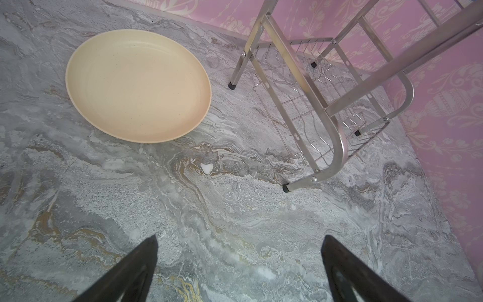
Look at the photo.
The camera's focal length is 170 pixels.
**What forward distance along the tool axis separates the fingertips from the dish rack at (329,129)?**
about 13.7 cm

**What forward distance along the tool axis separates the fingertips from the plain cream-yellow plate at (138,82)?**
about 24.2 cm

**Which way must you shift to be aligned with the dish rack: left or right?**
right

**You're trying to reach the plain cream-yellow plate. Move left or right?**
left

**Where is the plain cream-yellow plate vertically relative to where my hand is pointing, in the wrist camera image?**
up by 5.2 cm

